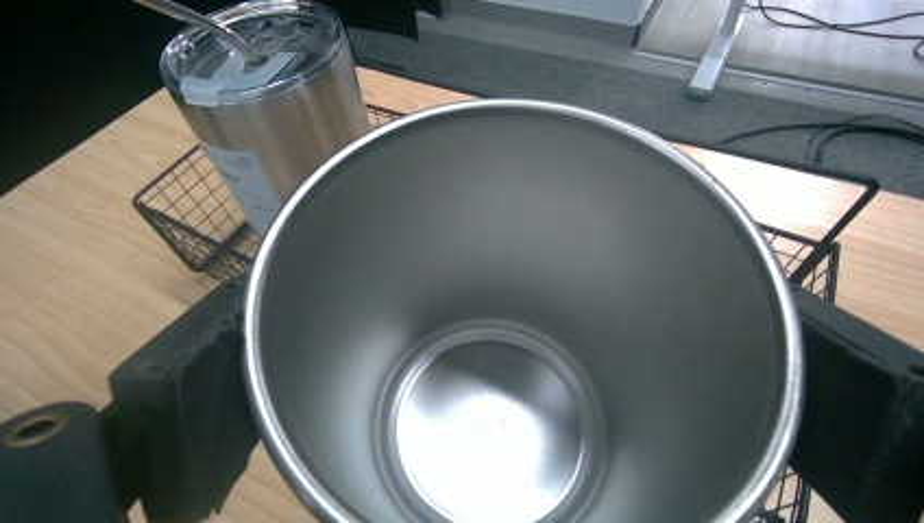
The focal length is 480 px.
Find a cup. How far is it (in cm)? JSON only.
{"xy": [513, 327], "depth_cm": 11.6}
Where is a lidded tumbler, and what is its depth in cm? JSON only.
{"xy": [271, 99], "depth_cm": 20.7}
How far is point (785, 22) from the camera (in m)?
1.679
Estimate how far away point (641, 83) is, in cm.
153.4
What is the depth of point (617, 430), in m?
0.097
